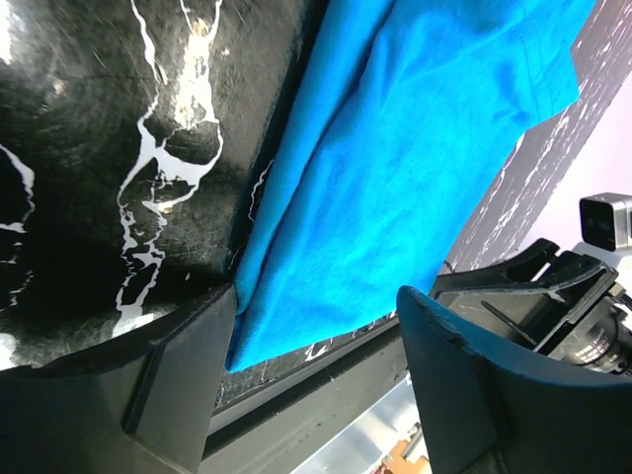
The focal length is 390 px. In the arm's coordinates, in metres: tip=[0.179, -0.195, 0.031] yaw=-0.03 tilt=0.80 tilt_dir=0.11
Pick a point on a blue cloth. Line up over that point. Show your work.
Blue cloth: at (422, 91)
Spot straight below the gripper: (291, 273)
Error right in the picture ≈ 0.073 m
Error up in the picture ≈ 0.054 m
Picture right, in the arm's axes = (cos(yaw), sin(yaw)) = (cos(-0.03), sin(-0.03)) = (1.000, -0.030)
Picture up, in the arm's axes = (-sin(yaw), cos(yaw)) = (0.030, 1.000)
Move = error right · picture right + error up · picture up = 0.073 · (1.000, -0.030) + 0.054 · (0.030, 1.000) = (0.075, 0.052) m
Goal = tip + move = (0.179, -0.195) + (0.075, 0.052) = (0.254, -0.143) m
Length of the move = √(0.075² + 0.052²) = 0.091 m
Lined up before the move (within 0.02 m)? 0.091 ≥ 0.02, so no
